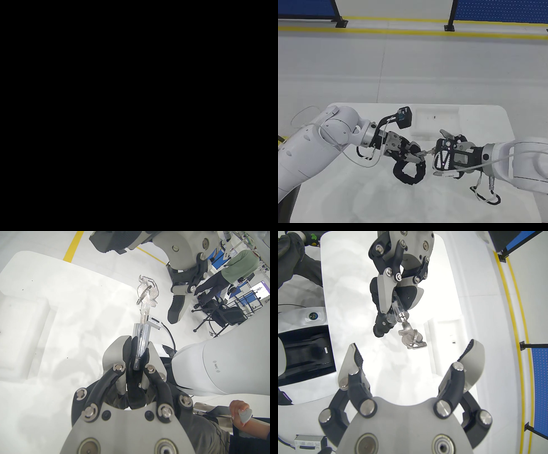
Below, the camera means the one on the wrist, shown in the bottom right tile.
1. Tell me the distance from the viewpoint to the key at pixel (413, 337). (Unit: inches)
I'd estimate 4.5 inches.
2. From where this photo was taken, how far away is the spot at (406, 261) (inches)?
5.4 inches, roughly.
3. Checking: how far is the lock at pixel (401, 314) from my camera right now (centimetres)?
About 12.8 centimetres from the camera.
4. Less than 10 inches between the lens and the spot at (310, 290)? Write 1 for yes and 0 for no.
0
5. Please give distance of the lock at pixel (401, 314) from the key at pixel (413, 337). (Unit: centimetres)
Just about 3.5 centimetres.
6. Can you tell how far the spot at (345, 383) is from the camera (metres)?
Estimated at 0.078 metres.
